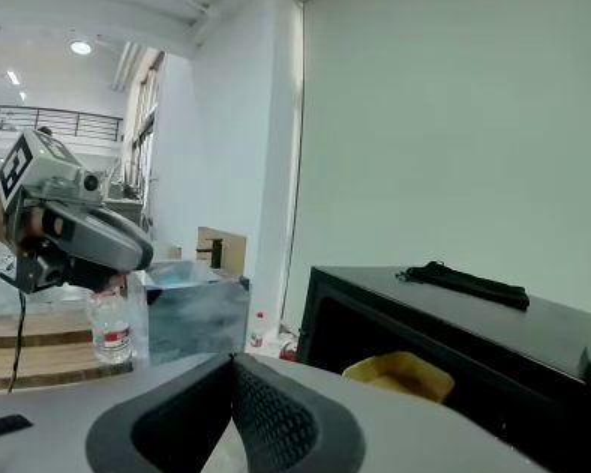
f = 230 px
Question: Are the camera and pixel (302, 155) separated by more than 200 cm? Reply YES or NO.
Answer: NO

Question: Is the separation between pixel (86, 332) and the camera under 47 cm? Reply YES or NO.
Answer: NO

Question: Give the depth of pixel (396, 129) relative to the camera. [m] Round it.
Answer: 0.92 m

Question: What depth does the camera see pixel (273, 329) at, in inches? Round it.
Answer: 52 in

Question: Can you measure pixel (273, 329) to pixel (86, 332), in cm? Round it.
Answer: 133 cm

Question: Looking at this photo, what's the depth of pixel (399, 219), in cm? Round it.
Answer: 93 cm

